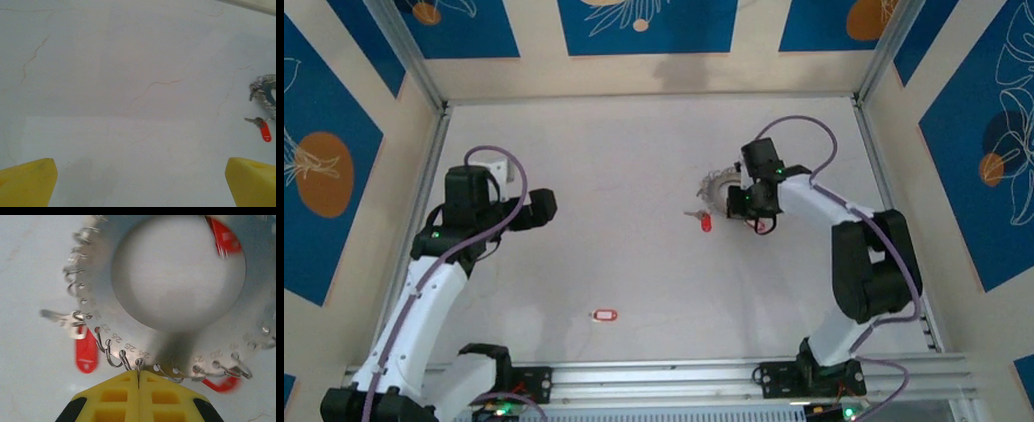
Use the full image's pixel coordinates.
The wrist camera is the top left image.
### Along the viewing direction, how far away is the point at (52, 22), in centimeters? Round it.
About 31 centimeters.

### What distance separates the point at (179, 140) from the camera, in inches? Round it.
About 12 inches.

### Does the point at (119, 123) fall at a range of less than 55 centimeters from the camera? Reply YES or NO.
YES.

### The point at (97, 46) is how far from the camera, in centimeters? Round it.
About 32 centimeters.

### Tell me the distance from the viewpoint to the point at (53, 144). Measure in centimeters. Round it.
About 25 centimeters.

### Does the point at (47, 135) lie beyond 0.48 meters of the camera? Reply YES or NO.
NO.

